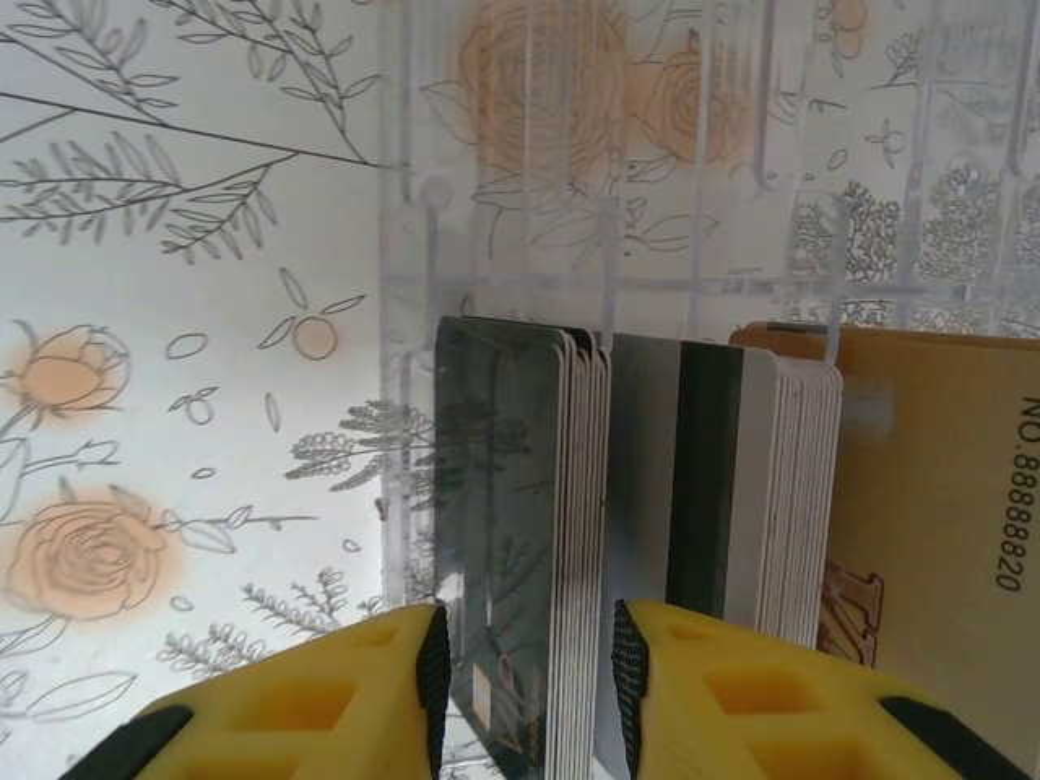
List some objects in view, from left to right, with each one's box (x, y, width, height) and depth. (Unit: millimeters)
1. clear plastic card holder: [380, 0, 467, 603], 153 mm
2. dark green card: [434, 318, 138, 462], 115 mm
3. clear plastic card holder: [845, 0, 195, 336], 191 mm

